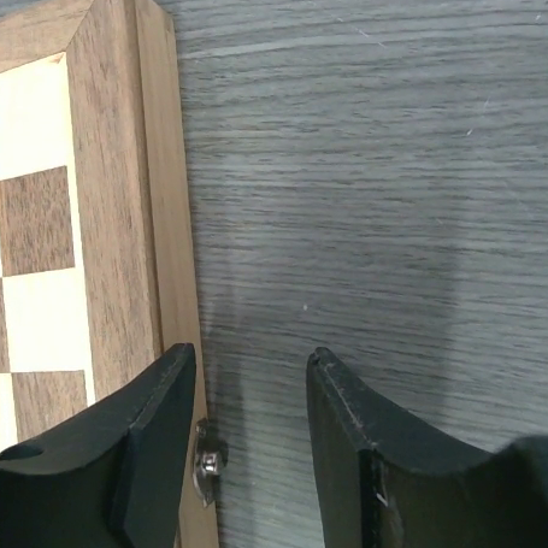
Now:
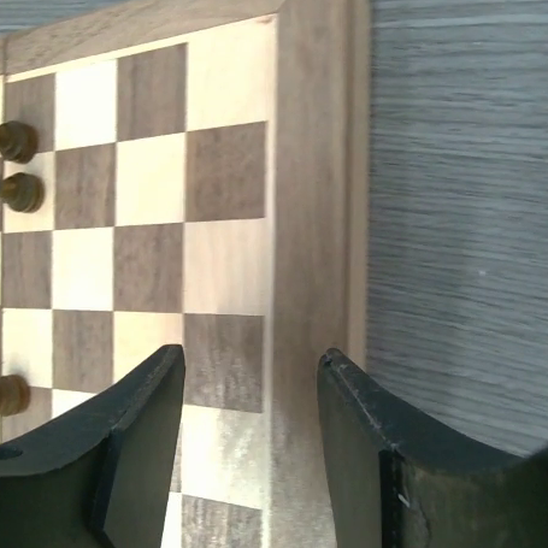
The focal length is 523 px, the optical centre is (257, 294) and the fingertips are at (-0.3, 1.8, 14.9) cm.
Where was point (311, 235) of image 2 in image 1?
[118, 282]
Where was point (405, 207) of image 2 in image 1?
[227, 244]
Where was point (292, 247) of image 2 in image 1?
[102, 296]
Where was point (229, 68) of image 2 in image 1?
[27, 112]
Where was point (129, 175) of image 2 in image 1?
out of view
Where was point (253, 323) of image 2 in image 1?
[75, 378]
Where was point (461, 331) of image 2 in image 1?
[291, 369]
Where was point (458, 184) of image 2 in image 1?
[273, 216]
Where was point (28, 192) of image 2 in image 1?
out of view
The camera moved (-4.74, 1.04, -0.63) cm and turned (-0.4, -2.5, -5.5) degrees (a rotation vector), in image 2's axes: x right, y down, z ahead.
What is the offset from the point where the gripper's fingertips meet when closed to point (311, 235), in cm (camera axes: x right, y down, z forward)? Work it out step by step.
In image 1: (118, 282)
Lens distortion: small
Without the rotation = (118, 282) rotated by (0.4, 2.5, 5.5) degrees = (144, 266)
Disparity in x = 144 - 311 = -167 px
Pixels from centre = 144 - 257 = -113 px
Depth = (focal length * move right - pixels from centre * move ahead) / disparity = (523 * (-4.74) - (-113) * (-0.63)) / (-167) = (-2479.02 - 71.19) / (-167) = -2550.21 / (-167) = 15.3 cm
Right of the camera = (x - centre x) * depth / focal length = (311 - 257) * 15.3 / 523 = 1.6 cm
Down from the camera = (y - centre y) * depth / focal length = (235 - 294) * 15.3 / 523 = -1.7 cm
Offset = (right, down, depth) - fingertips = (1.6, -1.7, 15.3) - (-0.3, 1.8, 14.9) = (1.9, -3.5, 0.4) cm
Would closing now pinch that exact spot? no
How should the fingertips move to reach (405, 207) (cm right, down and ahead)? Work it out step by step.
In image 1: (227, 244)
Lens distortion: small
Without the rotation = (227, 244) rotated by (0.4, 2.5, 5.5) degrees = (255, 239)
Disparity in x = 255 - 405 = -150 px
Pixels from centre = 255 - 257 = -2 px
Depth = (focal length * move right - pixels from centre * move ahead) / disparity = (523 * (-4.74) - (-2) * (-0.63)) / (-150) = (-2479.02 - 1.26) / (-150) = -2480.28 / (-150) = 16.5 cm
Right of the camera = (x - centre x) * depth / focal length = (405 - 257) * 16.5 / 523 = 4.7 cm
Down from the camera = (y - centre y) * depth / focal length = (207 - 294) * 16.5 / 523 = -2.7 cm
Offset = (right, down, depth) - fingertips = (4.7, -2.7, 16.5) - (-0.3, 1.8, 14.9) = (5.0, -4.5, 1.6) cm
Would closing now pinch that exact spot? no
